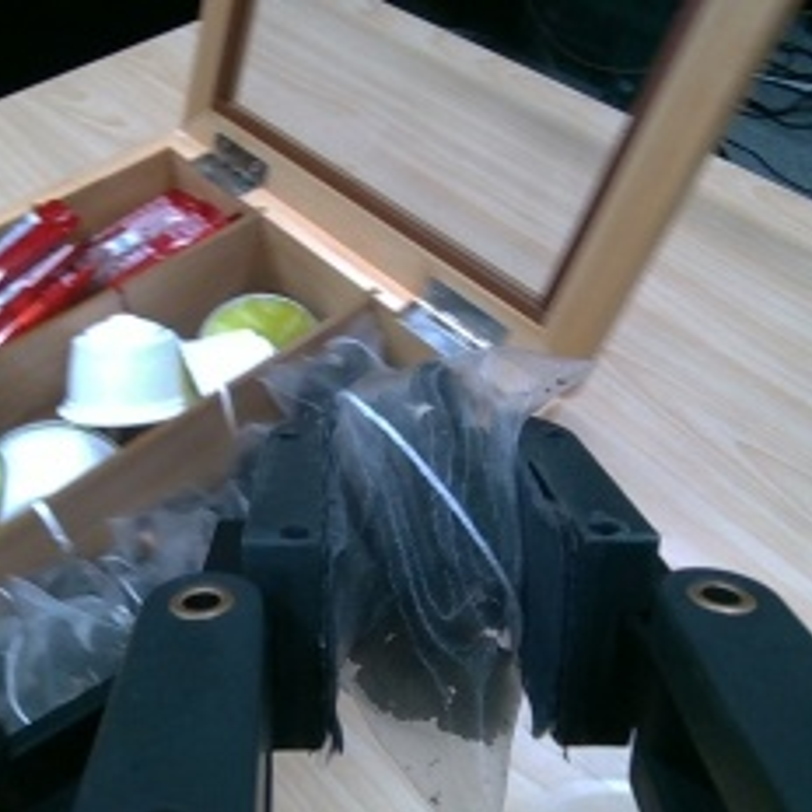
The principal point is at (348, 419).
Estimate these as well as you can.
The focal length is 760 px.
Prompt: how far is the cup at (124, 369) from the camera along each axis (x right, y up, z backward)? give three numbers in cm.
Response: -8.0, 1.8, -27.1

